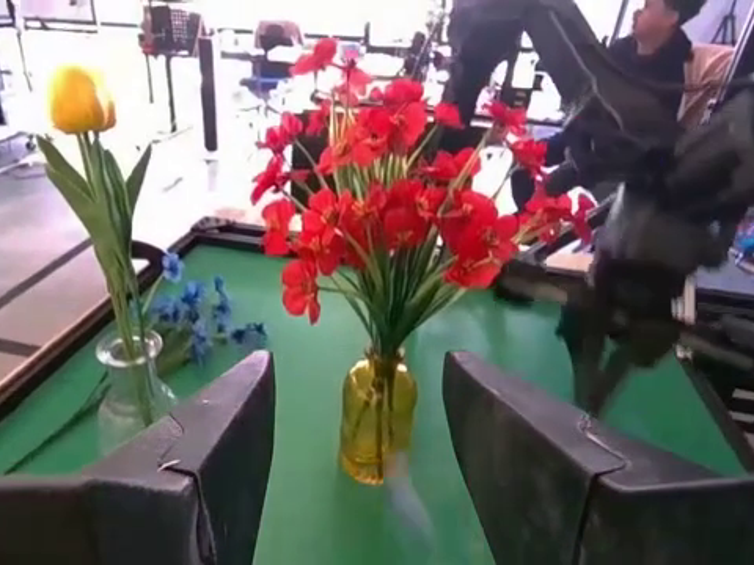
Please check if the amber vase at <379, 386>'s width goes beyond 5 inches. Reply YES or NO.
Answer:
NO
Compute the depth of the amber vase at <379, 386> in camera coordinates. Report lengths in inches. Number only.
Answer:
16.6
